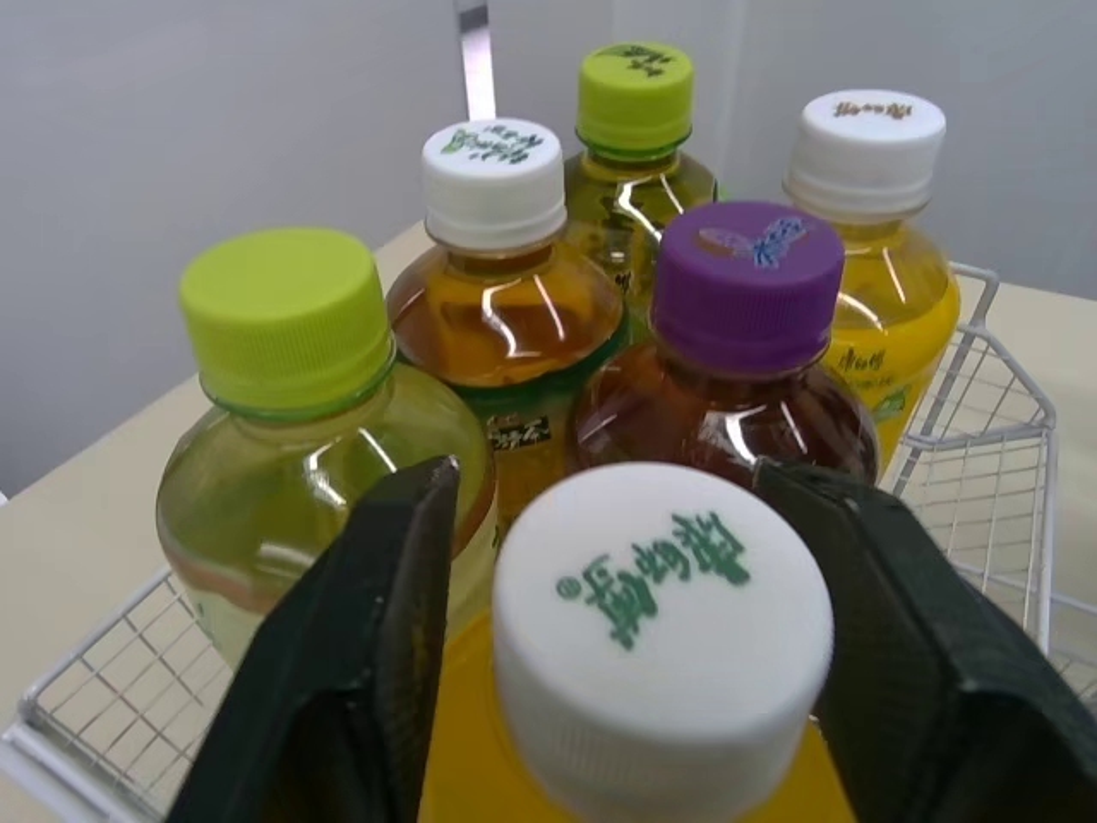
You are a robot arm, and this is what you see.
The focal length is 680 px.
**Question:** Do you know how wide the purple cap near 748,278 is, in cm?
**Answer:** about 2.9 cm

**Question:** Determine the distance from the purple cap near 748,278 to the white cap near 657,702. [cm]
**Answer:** about 6.9 cm

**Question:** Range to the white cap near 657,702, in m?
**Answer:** about 0.061 m

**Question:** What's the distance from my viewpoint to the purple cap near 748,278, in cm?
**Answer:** about 10.6 cm

